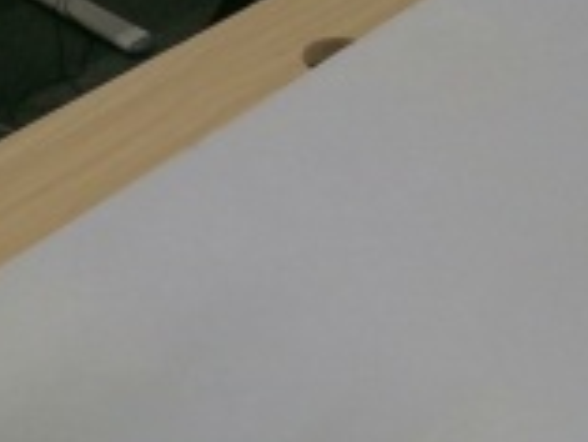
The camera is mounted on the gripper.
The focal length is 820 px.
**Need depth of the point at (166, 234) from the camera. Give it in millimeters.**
375 millimeters.

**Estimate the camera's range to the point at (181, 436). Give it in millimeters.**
300 millimeters.

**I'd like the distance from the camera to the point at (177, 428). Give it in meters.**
0.301 meters.

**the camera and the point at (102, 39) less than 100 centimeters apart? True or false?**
False.

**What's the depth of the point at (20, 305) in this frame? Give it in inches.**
13.2 inches.

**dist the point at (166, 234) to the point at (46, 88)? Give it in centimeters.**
133.2 centimeters.

